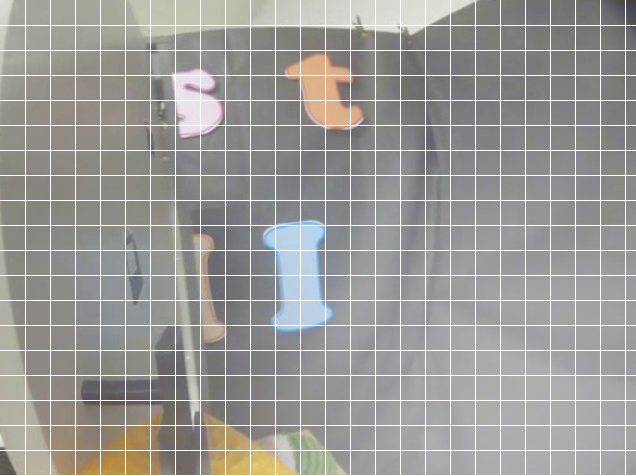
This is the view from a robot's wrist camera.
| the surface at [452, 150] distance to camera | 105 centimetres. |
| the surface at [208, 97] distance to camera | 92 centimetres. |
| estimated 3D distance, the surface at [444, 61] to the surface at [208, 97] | 76 centimetres. |
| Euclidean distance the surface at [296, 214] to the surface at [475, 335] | 64 centimetres. |
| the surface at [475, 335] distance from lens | 97 centimetres. |
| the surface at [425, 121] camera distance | 107 centimetres. |
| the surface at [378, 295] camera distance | 104 centimetres. |
